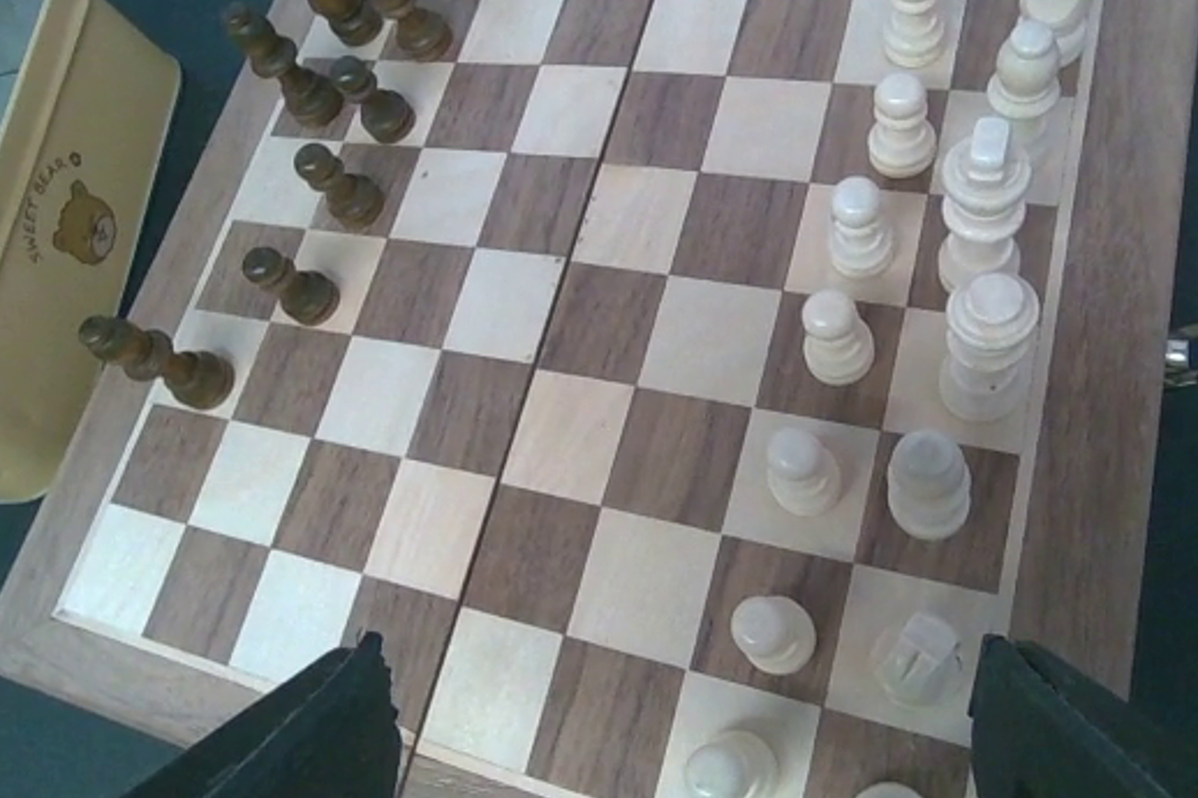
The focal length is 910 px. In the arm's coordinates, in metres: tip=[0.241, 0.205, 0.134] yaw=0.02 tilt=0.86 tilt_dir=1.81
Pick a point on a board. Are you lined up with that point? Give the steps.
Board: at (498, 468)
Where the gripper would land if it went straight down: (800, 719)
Error right in the picture ~ -0.071 m
Error up in the picture ~ 0.059 m
Picture right, in the arm's axes = (cos(yaw), sin(yaw)) = (cos(0.02), sin(0.02)) = (1.000, 0.020)
Picture up, in the arm's axes = (-sin(yaw), cos(yaw)) = (-0.020, 1.000)
Move = error right * picture right + error up * picture up = -0.071 * (1.000, 0.020) + 0.059 * (-0.020, 1.000) = (-0.072, 0.058) m
New position = tip + move = (0.241, 0.205) + (-0.072, 0.058) = (0.169, 0.263) m
Distance to move = sqrt((-0.072)**2 + 0.058**2) = 0.092 m
Lined up (within 0.02 m)? 0.092 >= 0.02, so no
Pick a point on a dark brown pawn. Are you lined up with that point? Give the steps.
Dark brown pawn: at (200, 378)
Where the gripper would land if it went straight down: (800, 719)
Error right in the picture ~ -0.159 m
Error up in the picture ~ 0.089 m
Picture right, in the arm's axes = (cos(yaw), sin(yaw)) = (cos(0.02), sin(0.02)) = (1.000, 0.020)
Picture up, in the arm's axes = (-sin(yaw), cos(yaw)) = (-0.020, 1.000)
Move = error right * picture right + error up * picture up = -0.159 * (1.000, 0.020) + 0.089 * (-0.020, 1.000) = (-0.161, 0.086) m
New position = tip + move = (0.241, 0.205) + (-0.161, 0.086) = (0.080, 0.291) m
Distance to move = sqrt((-0.161)**2 + 0.086**2) = 0.183 m
Lined up (within 0.02 m)? 0.183 >= 0.02, so no
